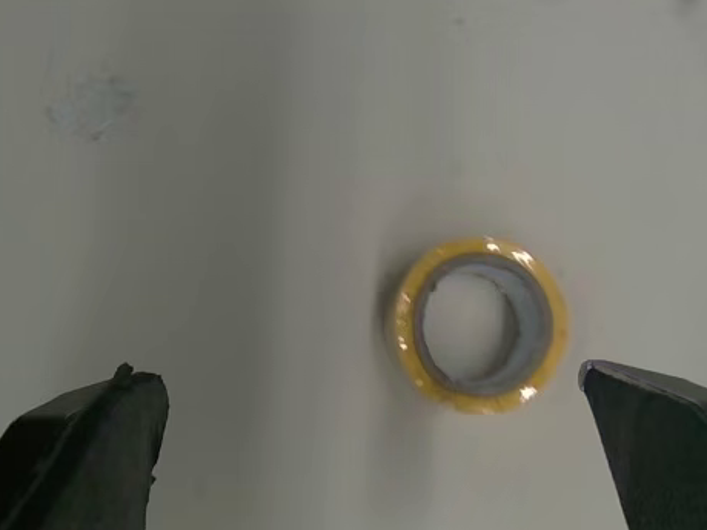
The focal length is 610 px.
Question: Is the roll's width under 0.8 inches? Return a boolean.
Answer: False

Question: Find the depth of the roll. Don't use digits.
Answer: Six inches

